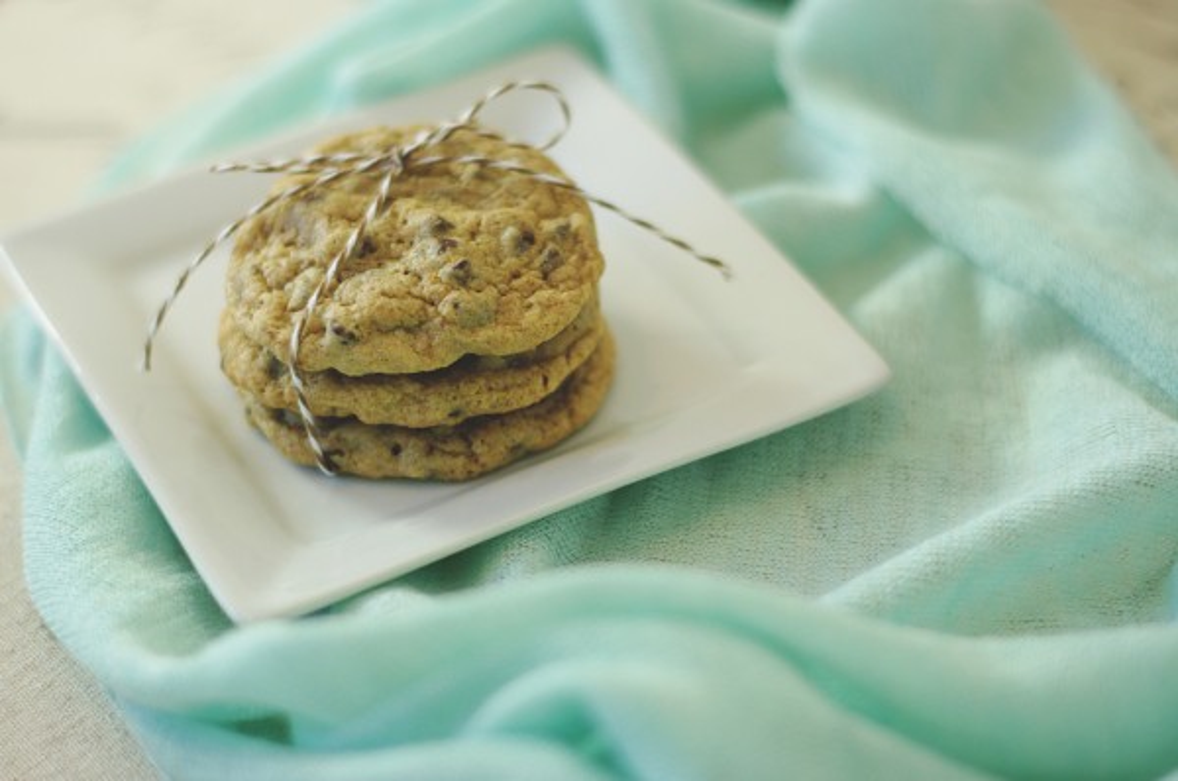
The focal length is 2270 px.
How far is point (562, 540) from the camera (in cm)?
46.0
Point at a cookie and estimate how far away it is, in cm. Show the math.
Location: (417, 387)
Opposite edges: (240, 387), (593, 348)
Apparent size = sqrt((593 - 240)**2 + (387 - 348)**2) = 355 px
Real size ~ 7.1 cm
Depth = focal length * real size / apparent size = 2270 * 7.1 / 355 = 45.4 cm
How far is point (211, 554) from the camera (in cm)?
44.3
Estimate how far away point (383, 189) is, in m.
0.47
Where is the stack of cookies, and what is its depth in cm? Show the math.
Location: (421, 312)
Opposite edges: (220, 332), (597, 297)
Apparent size = sqrt((597 - 220)**2 + (332 - 297)**2) = 379 px
Real size ~ 7.7 cm
Depth = focal length * real size / apparent size = 2270 * 7.7 / 379 = 46.1 cm
